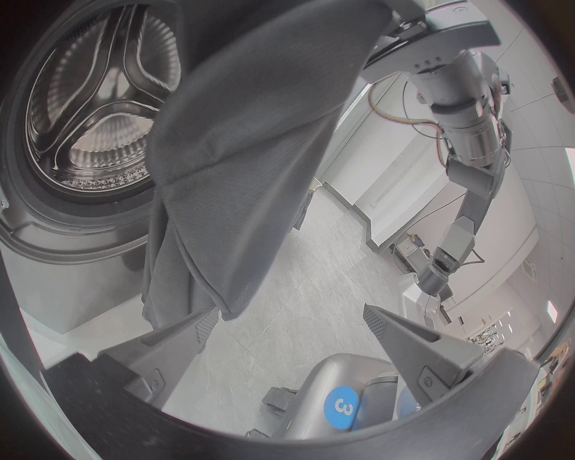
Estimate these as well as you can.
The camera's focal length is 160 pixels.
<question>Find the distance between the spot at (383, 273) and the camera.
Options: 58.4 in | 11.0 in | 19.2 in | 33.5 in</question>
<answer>58.4 in</answer>
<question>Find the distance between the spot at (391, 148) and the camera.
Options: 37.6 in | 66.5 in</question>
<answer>66.5 in</answer>
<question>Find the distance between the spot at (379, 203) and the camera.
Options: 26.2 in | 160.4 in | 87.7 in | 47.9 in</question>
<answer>87.7 in</answer>
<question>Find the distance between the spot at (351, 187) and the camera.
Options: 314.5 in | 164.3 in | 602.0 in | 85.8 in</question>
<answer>85.8 in</answer>
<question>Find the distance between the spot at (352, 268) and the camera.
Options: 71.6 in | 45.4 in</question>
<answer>45.4 in</answer>
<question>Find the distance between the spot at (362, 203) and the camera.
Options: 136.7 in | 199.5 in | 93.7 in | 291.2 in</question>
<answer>93.7 in</answer>
